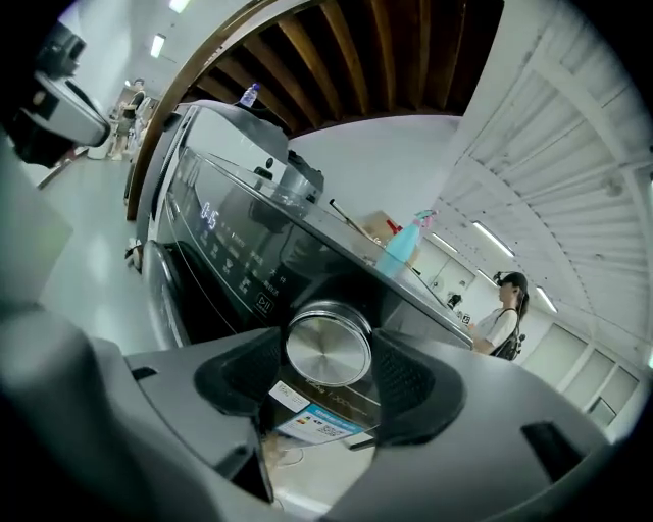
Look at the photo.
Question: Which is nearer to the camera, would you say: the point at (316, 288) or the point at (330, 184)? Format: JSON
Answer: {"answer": "point at (316, 288)"}

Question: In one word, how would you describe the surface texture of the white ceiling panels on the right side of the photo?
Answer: Ridged

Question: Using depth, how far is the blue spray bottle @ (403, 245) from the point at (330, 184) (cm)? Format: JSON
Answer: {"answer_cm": 136.1}

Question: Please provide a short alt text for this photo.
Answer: A gripper with black fingers reaches toward a round silver knob on an appliance's dark control panel.

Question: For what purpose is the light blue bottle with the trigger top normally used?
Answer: Spraying liquid, such as cleaner

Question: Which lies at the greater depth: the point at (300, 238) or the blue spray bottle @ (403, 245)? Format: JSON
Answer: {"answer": "blue spray bottle @ (403, 245)"}

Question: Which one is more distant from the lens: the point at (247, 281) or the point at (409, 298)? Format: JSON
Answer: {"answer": "point at (247, 281)"}

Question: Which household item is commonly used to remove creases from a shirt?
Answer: A clothes iron

